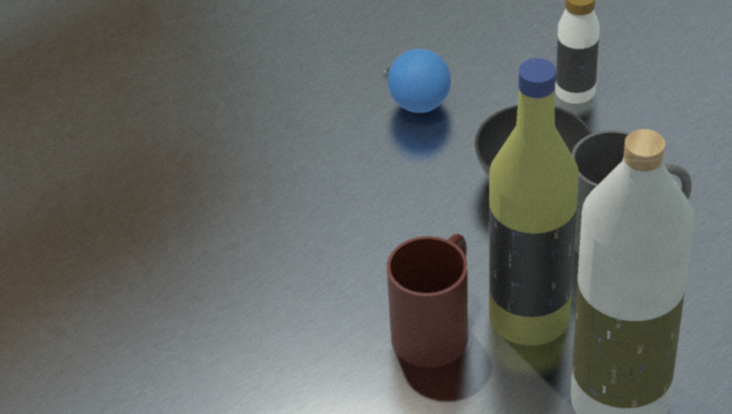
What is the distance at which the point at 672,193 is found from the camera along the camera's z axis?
4.134 feet

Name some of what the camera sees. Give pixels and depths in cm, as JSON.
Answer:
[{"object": "ball", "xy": [419, 80], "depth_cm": 168.9}, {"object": "mug", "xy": [428, 316], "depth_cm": 144.2}]

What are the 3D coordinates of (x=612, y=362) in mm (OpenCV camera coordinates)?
(205, 130, 1362)

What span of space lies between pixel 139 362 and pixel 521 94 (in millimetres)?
451

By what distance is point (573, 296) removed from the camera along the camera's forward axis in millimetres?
1546

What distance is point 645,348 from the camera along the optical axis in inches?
52.93

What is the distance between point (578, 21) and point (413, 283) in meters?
0.346

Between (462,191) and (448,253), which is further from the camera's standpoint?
(462,191)

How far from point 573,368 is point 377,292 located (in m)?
0.225

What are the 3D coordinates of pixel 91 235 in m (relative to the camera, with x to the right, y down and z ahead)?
(-0.274, 0.028, 1.634)

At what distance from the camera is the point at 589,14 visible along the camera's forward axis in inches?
65.43

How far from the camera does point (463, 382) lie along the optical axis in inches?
58.26

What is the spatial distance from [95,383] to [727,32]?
0.797 meters

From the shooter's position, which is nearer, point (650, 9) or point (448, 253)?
point (448, 253)

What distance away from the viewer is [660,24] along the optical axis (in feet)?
5.967

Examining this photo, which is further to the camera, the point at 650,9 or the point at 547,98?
the point at 650,9

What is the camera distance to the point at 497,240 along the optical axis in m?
1.431

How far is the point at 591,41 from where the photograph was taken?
1679 millimetres
